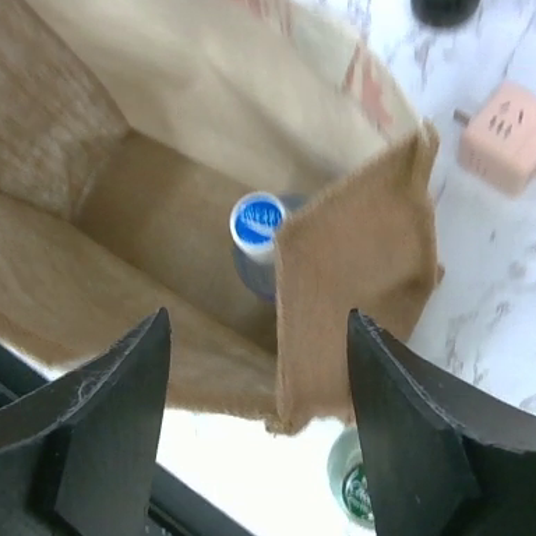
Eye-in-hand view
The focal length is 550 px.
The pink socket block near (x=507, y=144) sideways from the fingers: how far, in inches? right 7 in
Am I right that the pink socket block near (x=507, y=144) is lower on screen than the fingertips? no
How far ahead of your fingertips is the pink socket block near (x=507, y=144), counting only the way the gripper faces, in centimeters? 23 cm
